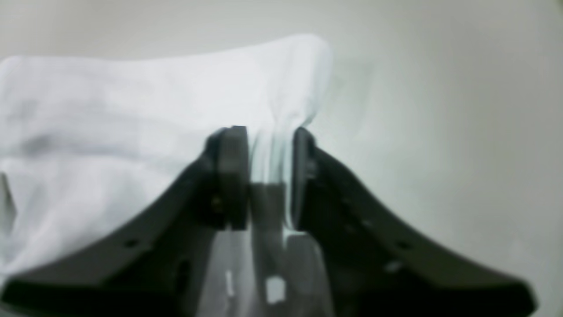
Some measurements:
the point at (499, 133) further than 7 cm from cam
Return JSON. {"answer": true}
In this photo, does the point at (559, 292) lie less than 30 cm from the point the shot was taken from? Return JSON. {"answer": true}
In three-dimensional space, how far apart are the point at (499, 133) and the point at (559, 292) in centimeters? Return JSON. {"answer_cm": 9.5}
